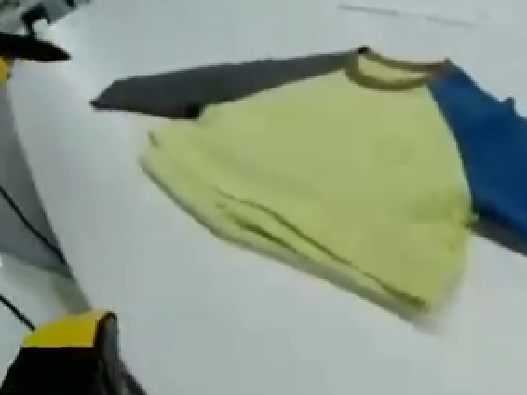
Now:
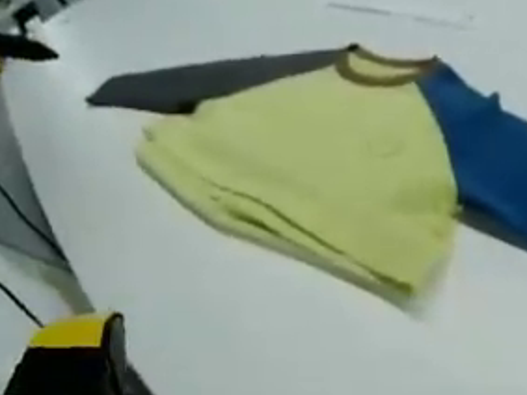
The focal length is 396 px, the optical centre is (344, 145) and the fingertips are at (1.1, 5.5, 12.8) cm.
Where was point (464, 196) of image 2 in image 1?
[479, 205]
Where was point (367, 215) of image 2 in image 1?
[378, 224]
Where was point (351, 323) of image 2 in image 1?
[360, 338]
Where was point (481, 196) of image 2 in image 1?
[496, 205]
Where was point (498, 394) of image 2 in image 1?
out of view
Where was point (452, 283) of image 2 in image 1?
[466, 295]
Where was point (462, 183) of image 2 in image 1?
[477, 191]
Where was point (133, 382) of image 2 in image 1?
[131, 391]
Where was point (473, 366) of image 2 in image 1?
[487, 382]
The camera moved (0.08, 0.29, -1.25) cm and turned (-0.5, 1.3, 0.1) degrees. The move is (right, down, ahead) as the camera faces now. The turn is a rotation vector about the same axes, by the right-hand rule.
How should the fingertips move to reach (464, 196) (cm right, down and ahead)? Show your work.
In image 1: (479, 205)
Lens distortion: small
With the camera's turn undone = (479, 205) rotated by (0.5, -1.3, -0.1) degrees = (469, 201)
Disparity in x = 469 - 464 = 5 px, too small to triangulate
Estimated depth ≈ 30.2 cm
Right of the camera ≈ 9.6 cm
Down from the camera ≈ 4.1 cm
From the fingertips = (right, down, depth) - fingertips = (9.6, 4.1, 30.2) - (1.1, 5.5, 12.8) = (8.5, -1.4, 17.4) cm
Would closing now pinch that exact spot? no
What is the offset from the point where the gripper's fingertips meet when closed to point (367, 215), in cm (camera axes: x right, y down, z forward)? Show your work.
In image 1: (378, 224)
Lens distortion: small
With the camera's turn undone = (378, 224) rotated by (0.5, -1.3, -0.1) degrees = (369, 220)
Disparity in y = 220 - 215 = 5 px, too small to triangulate
Estimated depth ≈ 31.8 cm
Right of the camera = (x - centre x) * depth / focal length = (367 - 344) * 31.8 / 396 = 1.8 cm
Down from the camera = (y - centre y) * depth / focal length = (215 - 145) * 31.8 / 396 = 5.6 cm
From the fingertips = (right, down, depth) - fingertips = (1.8, 5.6, 31.8) - (1.1, 5.5, 12.8) = (0.7, 0.1, 19.0) cm
Would closing now pinch that exact spot? no
